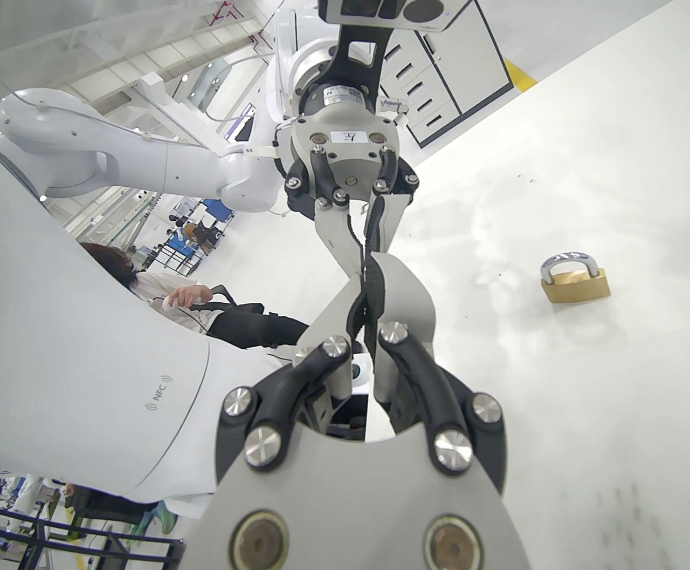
The depth at the point at 126,39 is 358 cm.
The depth at the point at 232,75 is 483 cm.
The depth at the point at 201,80 is 487 cm.
